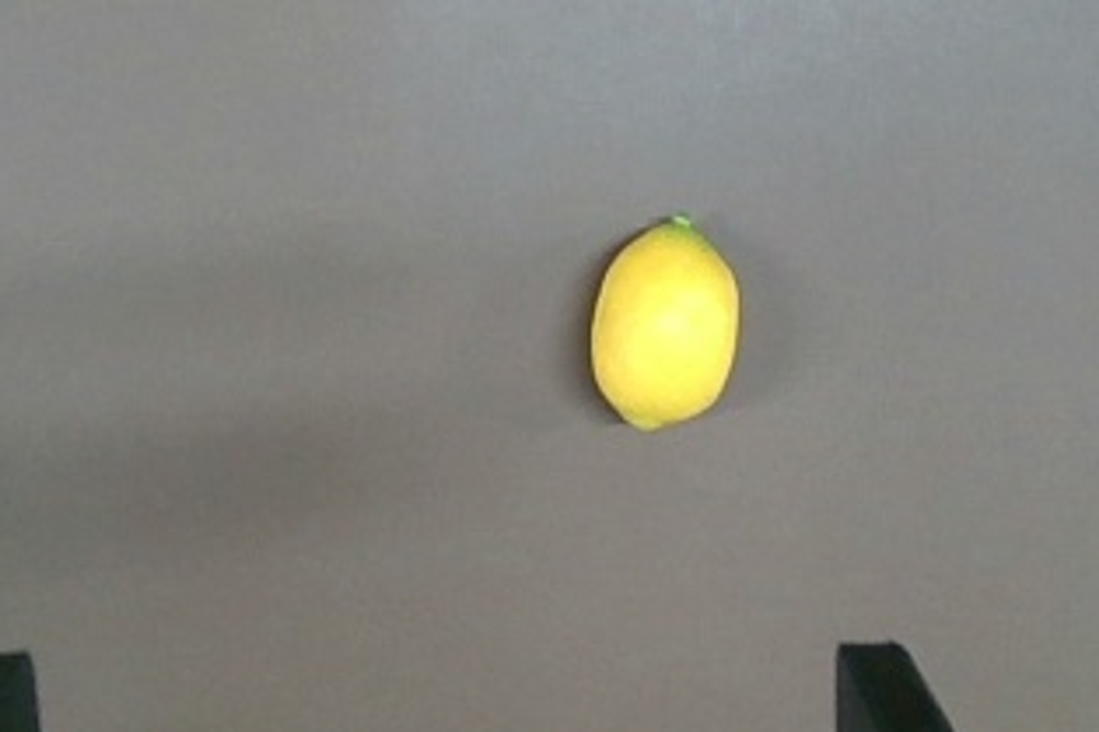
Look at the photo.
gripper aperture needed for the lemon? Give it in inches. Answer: 2.4 inches.
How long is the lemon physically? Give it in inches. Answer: 3.5 inches.
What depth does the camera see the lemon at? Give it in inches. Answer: 22.8 inches.
